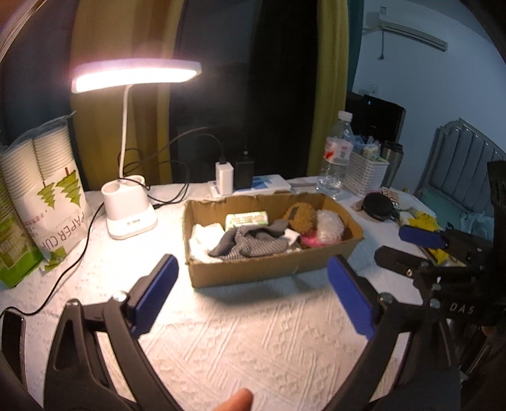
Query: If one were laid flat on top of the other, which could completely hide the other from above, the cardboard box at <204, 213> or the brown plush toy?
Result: The cardboard box.
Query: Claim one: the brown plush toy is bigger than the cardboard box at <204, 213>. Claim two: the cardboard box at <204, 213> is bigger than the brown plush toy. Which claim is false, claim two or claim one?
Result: Claim one.
